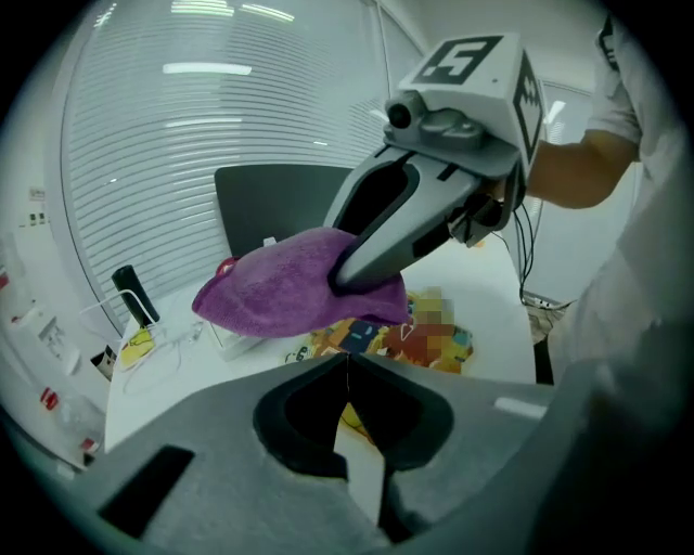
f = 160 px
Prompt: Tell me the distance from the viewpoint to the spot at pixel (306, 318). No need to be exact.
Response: About 10 centimeters

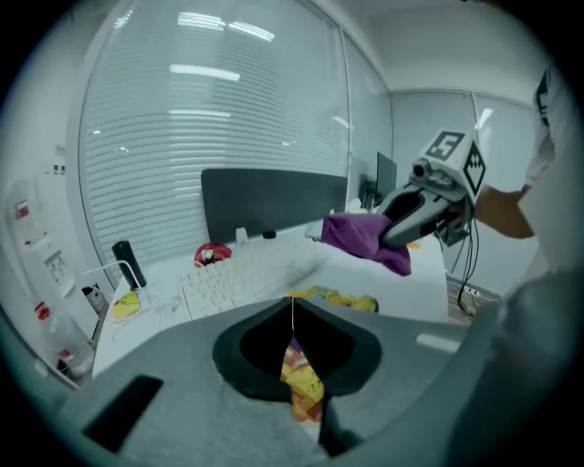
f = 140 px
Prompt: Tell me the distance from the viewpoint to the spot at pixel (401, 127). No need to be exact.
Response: About 133 centimeters

